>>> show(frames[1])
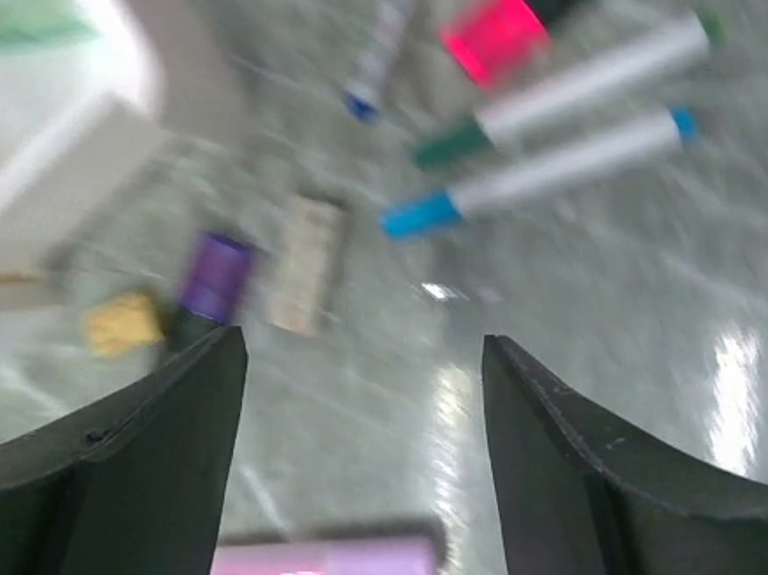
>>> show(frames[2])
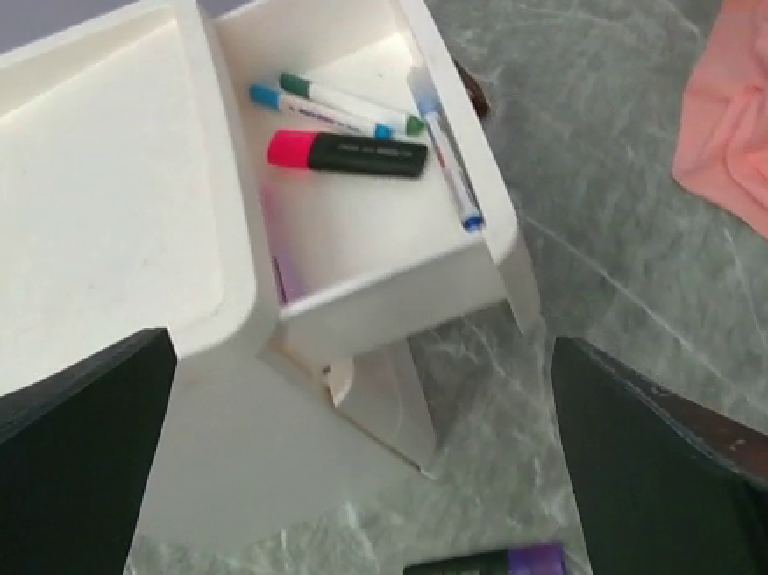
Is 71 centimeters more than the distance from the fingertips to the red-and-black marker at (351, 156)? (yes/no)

yes

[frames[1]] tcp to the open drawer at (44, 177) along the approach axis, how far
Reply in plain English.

Along the gripper's pointing direction, the open drawer at (44, 177) lies ahead of the fingertips by 10.3 centimeters.

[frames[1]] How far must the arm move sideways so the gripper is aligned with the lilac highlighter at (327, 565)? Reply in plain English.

For the fingers to line up with the lilac highlighter at (327, 565), the hand should shift 2.0 centimeters to the left.

